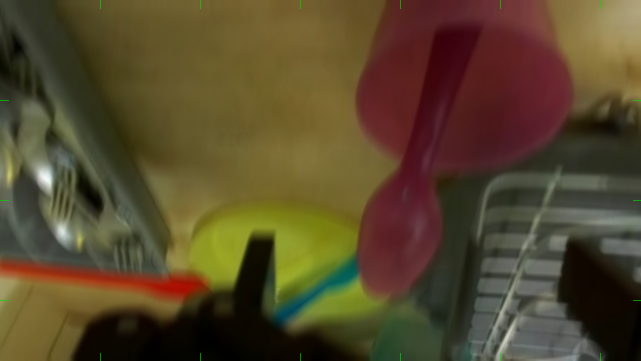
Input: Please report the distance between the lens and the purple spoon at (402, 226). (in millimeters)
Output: 202
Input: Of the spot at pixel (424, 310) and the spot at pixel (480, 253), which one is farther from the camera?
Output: spot at pixel (424, 310)
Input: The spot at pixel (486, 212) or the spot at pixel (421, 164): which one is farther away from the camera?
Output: spot at pixel (486, 212)
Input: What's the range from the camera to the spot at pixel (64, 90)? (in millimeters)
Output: 290
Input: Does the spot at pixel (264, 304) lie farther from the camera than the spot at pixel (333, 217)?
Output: No
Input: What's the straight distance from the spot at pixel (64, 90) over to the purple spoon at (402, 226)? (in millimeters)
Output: 203
